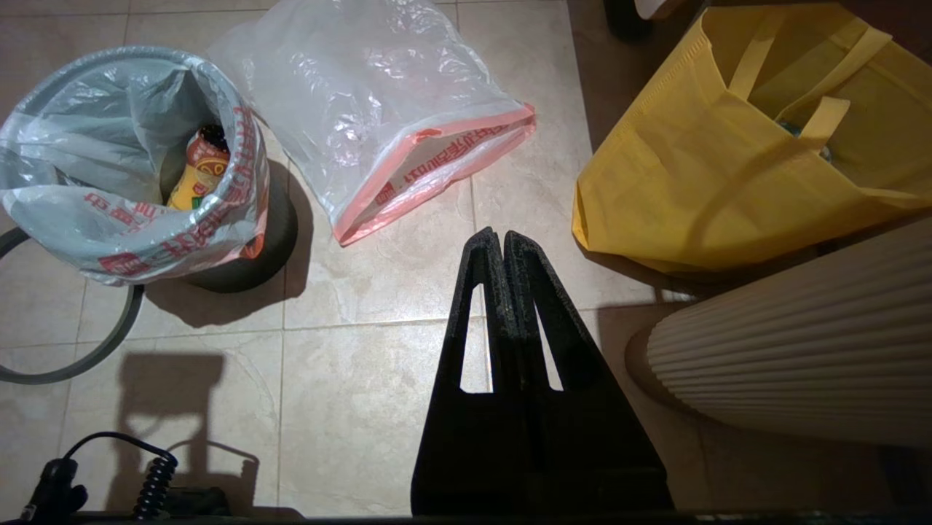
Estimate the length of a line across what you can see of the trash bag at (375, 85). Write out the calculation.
Physical size ≈ 36.0 cm
Opposite edges: (285, 150), (455, 30)
Size in pixels = sqrt((455 - 285)^2 + (150 - 30)^2) = 208 px
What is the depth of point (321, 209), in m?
0.763
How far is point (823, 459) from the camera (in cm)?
68.6
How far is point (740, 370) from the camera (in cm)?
45.1
